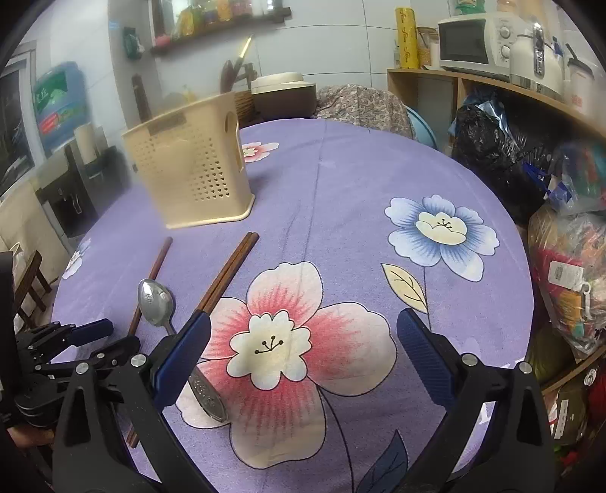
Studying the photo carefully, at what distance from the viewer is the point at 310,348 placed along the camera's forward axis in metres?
0.153

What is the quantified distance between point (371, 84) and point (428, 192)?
3.662 ft

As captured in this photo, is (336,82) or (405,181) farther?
(336,82)

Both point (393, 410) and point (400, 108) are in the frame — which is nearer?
point (393, 410)

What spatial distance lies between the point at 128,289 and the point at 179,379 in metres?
0.212

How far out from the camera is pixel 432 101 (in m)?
0.923

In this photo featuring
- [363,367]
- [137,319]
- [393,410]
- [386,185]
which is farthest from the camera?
[386,185]

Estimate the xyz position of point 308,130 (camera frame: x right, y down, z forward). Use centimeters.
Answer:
(1.2, -28.5, 53.1)

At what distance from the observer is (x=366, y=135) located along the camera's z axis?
1.570 ft

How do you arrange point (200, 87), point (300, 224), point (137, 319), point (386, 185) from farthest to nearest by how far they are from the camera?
point (200, 87) → point (386, 185) → point (300, 224) → point (137, 319)

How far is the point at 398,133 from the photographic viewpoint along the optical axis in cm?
77.7

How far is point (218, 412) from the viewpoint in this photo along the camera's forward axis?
0.119 meters

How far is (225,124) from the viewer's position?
0.214m

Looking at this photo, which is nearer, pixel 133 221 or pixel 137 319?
pixel 137 319

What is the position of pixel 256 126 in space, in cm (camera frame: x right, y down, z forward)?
(-13.4, -33.1, 58.6)

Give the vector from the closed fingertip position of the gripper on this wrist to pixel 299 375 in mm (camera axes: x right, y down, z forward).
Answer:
(-4, 51, 9)

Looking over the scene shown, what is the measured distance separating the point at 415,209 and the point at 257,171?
0.270 metres

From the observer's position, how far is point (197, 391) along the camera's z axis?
13.1 centimetres

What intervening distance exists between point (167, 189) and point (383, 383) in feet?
0.992

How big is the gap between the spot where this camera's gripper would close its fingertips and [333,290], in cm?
6.5

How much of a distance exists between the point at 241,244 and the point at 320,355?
5.62 inches

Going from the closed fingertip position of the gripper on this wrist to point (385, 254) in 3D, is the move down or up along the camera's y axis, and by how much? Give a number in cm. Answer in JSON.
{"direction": "up", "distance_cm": 2.8}

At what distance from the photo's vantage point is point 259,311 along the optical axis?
182 mm

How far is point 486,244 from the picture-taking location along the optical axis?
19.8 cm

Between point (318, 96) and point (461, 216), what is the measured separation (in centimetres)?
82.6

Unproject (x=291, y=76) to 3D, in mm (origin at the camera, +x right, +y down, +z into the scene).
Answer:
(-42, -571, 643)

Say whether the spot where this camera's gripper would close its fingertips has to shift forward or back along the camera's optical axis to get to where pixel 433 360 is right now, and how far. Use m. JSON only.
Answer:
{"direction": "back", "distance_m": 0.060}
